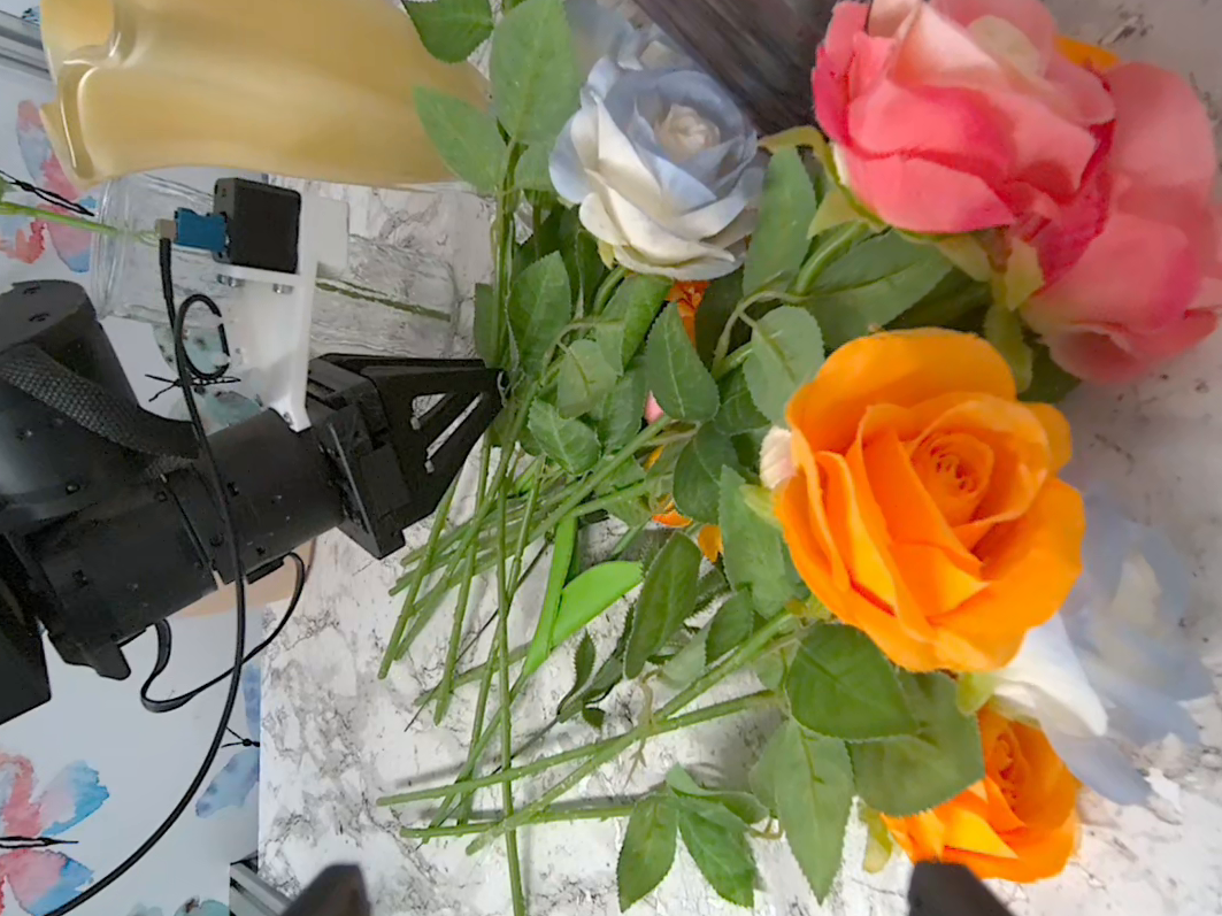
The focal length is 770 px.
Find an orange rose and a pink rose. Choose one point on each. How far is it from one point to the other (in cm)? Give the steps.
Orange rose: at (925, 507), depth ≈ 17.1 cm
Pink rose: at (955, 110), depth ≈ 18.2 cm
Gap in the image plane ≈ 8.7 cm
Depth gap = 18.2 - 17.1 = 1.1 cm
Total distance = sqrt(gap in the image plane^2 + depth gap^2) = sqrt(8.7^2 + 1.1^2) = 8.8 cm
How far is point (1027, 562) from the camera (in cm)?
17.1
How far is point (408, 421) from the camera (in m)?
0.320
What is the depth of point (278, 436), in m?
0.302
